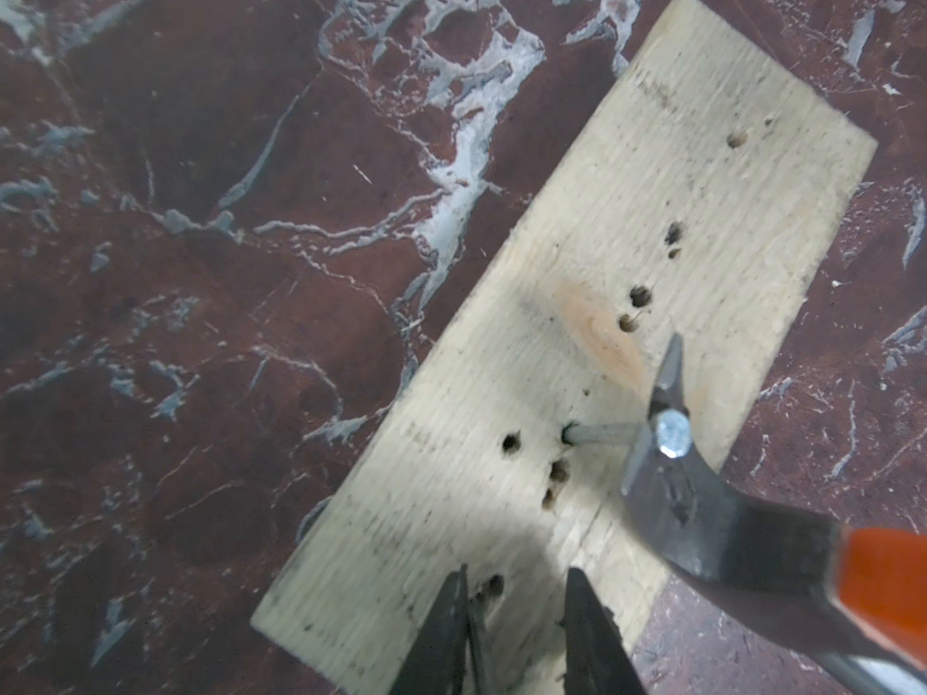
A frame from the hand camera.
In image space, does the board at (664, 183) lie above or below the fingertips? The board at (664, 183) appears above the fingertips in the photo.
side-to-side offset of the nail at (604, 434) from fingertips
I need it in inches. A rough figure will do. 1 inch right to line up with the nail at (604, 434).
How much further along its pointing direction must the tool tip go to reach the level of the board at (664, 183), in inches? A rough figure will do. 3 inches along the approach axis.
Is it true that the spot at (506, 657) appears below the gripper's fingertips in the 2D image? Yes.
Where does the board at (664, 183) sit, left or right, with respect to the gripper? Confirmed: right.
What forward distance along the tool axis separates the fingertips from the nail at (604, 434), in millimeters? 23 millimeters.
